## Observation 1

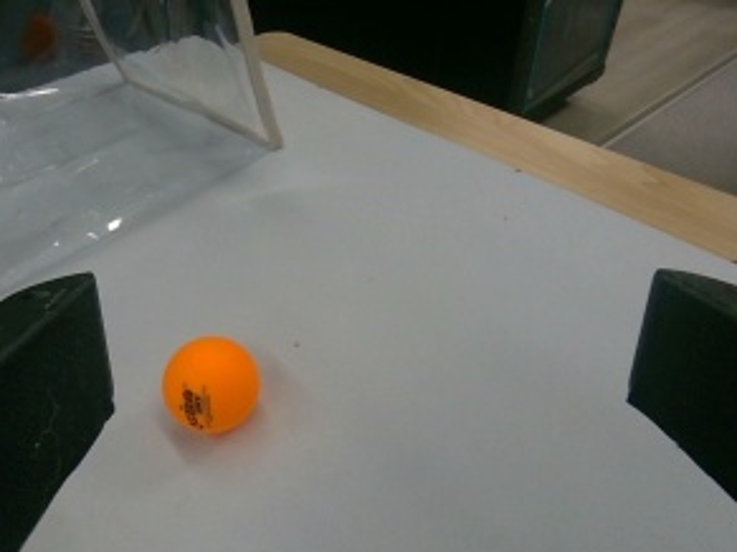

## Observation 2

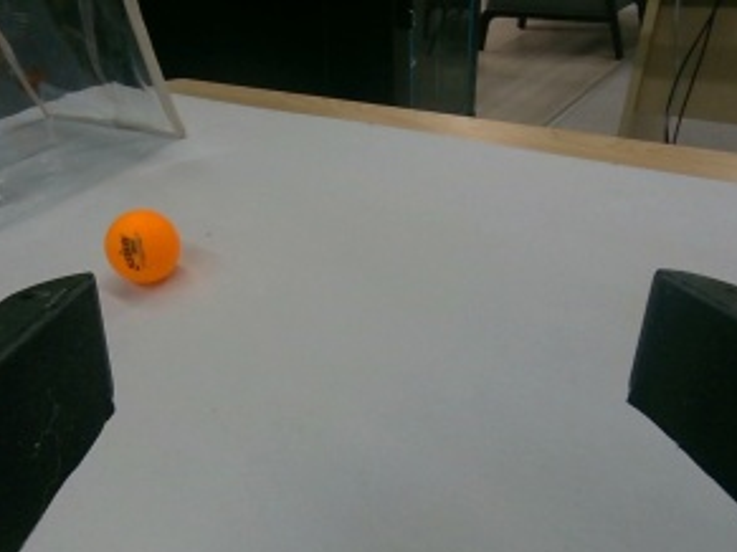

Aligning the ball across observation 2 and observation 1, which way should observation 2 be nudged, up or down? Down
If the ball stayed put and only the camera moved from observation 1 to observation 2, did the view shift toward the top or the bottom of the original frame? The bottom
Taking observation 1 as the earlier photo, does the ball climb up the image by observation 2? Yes
